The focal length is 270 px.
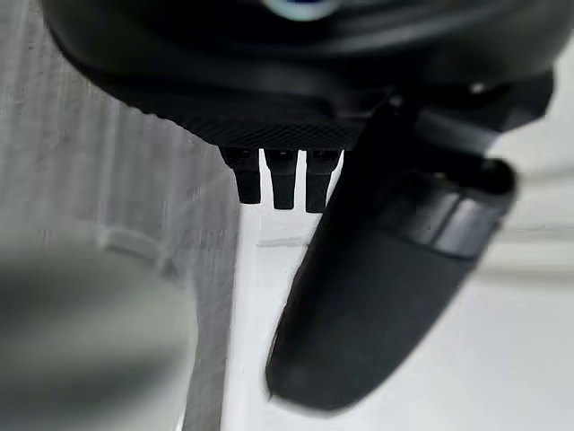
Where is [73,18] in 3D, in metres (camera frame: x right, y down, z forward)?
(-0.034, -0.031, 0.039)

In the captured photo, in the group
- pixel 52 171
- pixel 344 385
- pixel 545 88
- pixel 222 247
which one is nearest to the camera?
pixel 545 88

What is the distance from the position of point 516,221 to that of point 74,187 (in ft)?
2.133

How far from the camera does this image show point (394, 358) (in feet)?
0.210

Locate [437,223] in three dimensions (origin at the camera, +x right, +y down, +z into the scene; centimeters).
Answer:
(2.3, -0.1, 4.5)

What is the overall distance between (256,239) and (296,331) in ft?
1.738

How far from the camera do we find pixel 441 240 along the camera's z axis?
0.151 feet

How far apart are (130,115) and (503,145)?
0.627 m

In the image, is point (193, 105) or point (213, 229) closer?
point (193, 105)

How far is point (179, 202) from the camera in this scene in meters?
0.589

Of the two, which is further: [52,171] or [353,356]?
[52,171]

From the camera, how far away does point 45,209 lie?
1.523ft

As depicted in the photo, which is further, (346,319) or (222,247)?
(222,247)

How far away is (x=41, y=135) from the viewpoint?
46.6cm

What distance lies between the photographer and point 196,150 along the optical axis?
614 millimetres

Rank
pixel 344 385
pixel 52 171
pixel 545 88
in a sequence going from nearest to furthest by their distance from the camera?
1. pixel 545 88
2. pixel 344 385
3. pixel 52 171

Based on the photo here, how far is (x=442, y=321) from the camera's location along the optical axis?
245 millimetres

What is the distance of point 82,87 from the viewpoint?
0.502 meters

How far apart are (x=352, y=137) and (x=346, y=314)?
5.1cm

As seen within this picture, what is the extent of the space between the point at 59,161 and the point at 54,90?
0.129 metres

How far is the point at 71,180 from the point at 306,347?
60.8cm

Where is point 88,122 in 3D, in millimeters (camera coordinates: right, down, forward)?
(-402, -198, 505)

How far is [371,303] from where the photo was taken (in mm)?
54
